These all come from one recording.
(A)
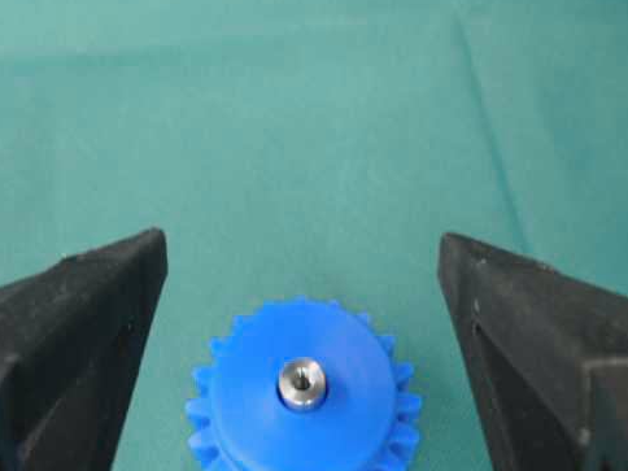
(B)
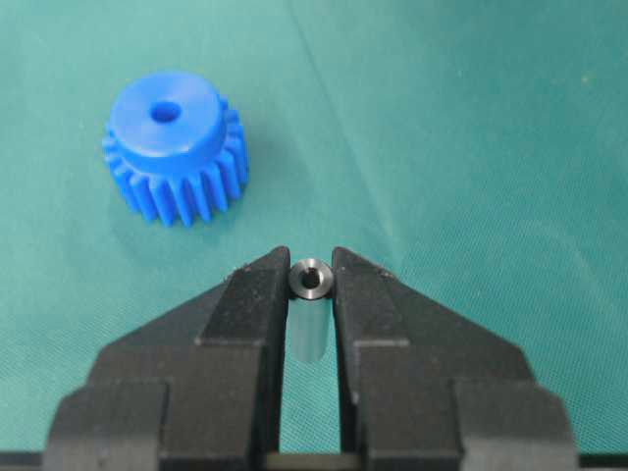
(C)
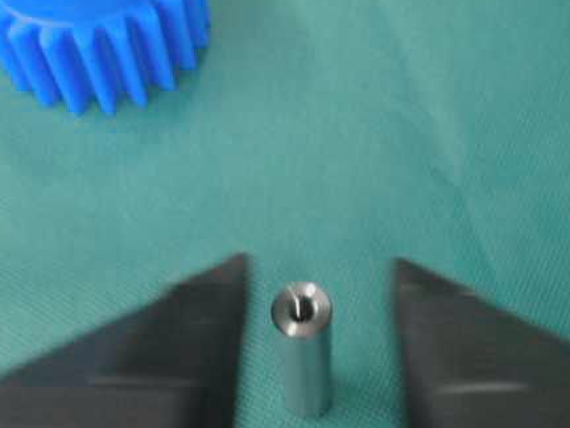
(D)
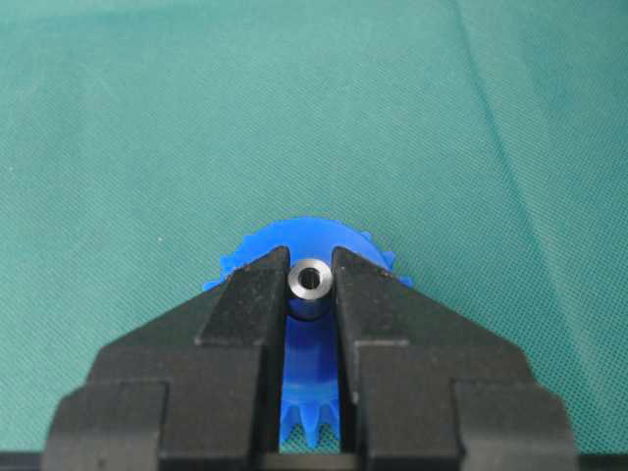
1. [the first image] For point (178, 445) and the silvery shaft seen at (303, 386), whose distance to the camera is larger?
Point (178, 445), it's more distant.
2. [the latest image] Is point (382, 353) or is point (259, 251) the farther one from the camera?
Looks like point (259, 251).
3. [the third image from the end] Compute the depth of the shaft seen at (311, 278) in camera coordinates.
I'd estimate 145 millimeters.
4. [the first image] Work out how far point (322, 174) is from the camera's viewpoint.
Maybe 303 millimeters.
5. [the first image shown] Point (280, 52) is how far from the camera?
329 millimeters or so.
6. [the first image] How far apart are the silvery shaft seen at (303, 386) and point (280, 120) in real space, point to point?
About 126 millimeters.
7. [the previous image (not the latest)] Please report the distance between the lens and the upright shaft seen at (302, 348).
About 162 millimeters from the camera.
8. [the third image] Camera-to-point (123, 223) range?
Depth: 232 millimeters.
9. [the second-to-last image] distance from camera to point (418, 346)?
It's 130 millimeters away.
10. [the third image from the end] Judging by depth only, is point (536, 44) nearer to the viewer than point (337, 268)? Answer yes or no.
No
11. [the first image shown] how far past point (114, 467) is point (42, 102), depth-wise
The gap is 63 millimeters.
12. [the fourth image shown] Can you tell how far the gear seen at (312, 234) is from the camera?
181 millimeters, roughly.
